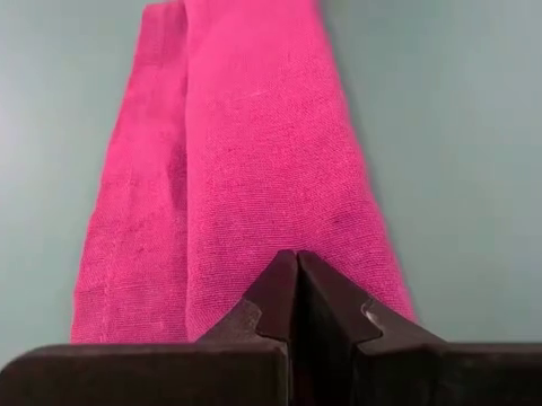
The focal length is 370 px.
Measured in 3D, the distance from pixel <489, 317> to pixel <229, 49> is 5.0 in.
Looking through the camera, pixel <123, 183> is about 5.4 in away.
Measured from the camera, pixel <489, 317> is 3.9 in away.
